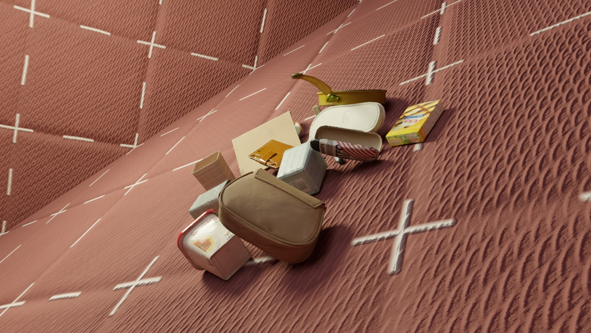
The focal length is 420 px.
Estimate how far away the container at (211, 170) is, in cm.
129.0
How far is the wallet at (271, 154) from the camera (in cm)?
120.9
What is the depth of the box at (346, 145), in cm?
98.7
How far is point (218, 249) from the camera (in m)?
0.848
